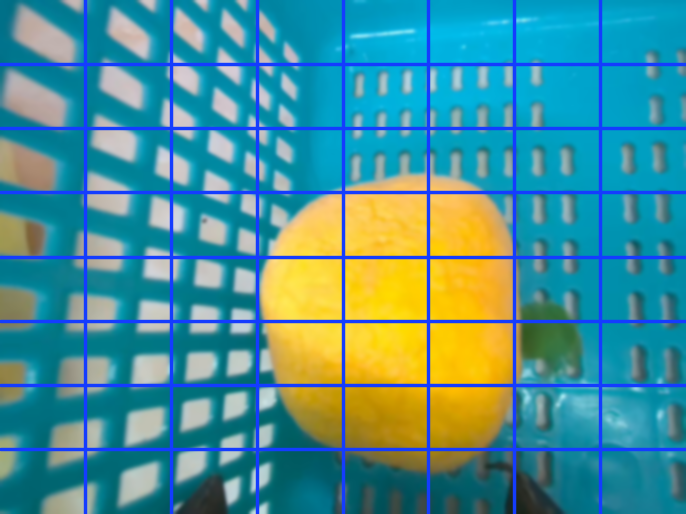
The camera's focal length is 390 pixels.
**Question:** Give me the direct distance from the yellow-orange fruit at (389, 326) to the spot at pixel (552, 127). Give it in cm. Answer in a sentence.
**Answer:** A straight line from the yellow-orange fruit at (389, 326) to the spot at pixel (552, 127) would be 10.3 centimetres long.

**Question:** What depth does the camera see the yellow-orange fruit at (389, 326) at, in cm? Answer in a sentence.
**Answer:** The yellow-orange fruit at (389, 326) appears at a camera distance of 6.9 centimetres.

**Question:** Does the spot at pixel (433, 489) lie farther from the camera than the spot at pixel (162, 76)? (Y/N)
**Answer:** Y

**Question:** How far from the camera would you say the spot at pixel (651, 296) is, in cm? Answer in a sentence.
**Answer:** The z-distance from the camera to the spot at pixel (651, 296) is 11.6 centimetres.

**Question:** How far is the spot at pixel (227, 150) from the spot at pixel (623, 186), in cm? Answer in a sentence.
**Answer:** The actual distance between the spot at pixel (227, 150) and the spot at pixel (623, 186) is close to 12.9 centimetres.

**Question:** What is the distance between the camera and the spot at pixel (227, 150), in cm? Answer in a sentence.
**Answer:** Seen from the camera, the spot at pixel (227, 150) lies at a depth of 13.3 centimetres.

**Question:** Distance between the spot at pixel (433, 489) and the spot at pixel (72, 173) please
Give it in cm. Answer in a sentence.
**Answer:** The distance from the spot at pixel (433, 489) to the spot at pixel (72, 173) is 12.4 centimetres.

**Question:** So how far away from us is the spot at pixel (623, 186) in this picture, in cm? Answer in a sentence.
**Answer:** Relative to the camera, the spot at pixel (623, 186) sits at a depth of 12.3 centimetres.

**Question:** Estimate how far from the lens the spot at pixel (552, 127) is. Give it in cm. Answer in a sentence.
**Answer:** In camera coordinates, the spot at pixel (552, 127) has a depth of 13.1 centimetres.

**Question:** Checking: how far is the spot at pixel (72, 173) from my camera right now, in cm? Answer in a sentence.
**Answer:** The spot at pixel (72, 173) lies at roughly 7.7 centimetres from the camera.

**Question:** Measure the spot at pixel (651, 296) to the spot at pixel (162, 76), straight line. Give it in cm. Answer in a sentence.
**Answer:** The spot at pixel (651, 296) and the spot at pixel (162, 76) are 14.8 centimetres apart.

